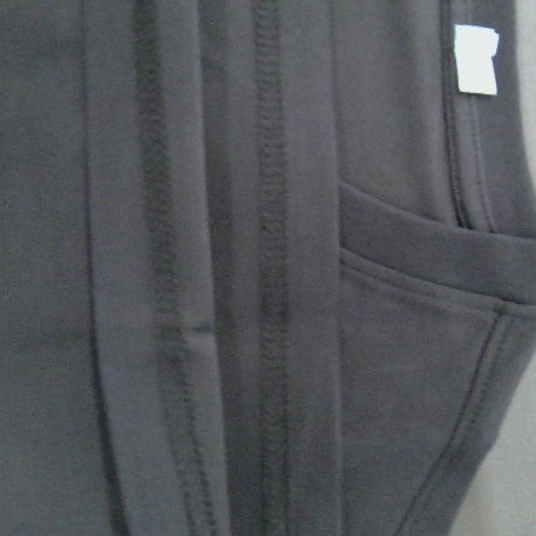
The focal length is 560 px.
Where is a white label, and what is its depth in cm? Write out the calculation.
Pixel: (476, 42)
Edges: (474, 93), (476, 26)
Size in the image = sqrt((476 - 474)^2 + (93 - 26)^2) = 67 px
Actual size ≈ 2.0 cm
Depth = focal length * actual size / size in the image = 560 * 2.0 / 67 = 16.7 cm
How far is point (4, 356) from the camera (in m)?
0.144
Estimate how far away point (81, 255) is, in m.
0.148
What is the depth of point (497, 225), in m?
0.163
